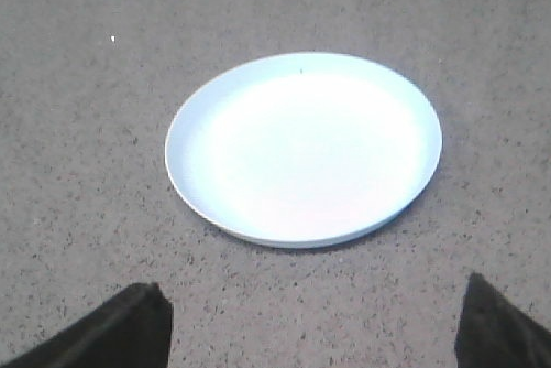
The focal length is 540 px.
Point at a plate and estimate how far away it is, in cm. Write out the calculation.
Pixel: (298, 149)
Opposite edges: (165, 150), (440, 150)
Apparent size = 440 - 165 = 275 px
Actual size ≈ 18.2 cm
Depth = focal length × actual size / apparent size = 540 × 18.2 / 275 = 35.7 cm
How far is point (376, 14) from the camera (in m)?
0.49
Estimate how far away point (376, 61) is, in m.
0.45
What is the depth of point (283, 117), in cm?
40.8
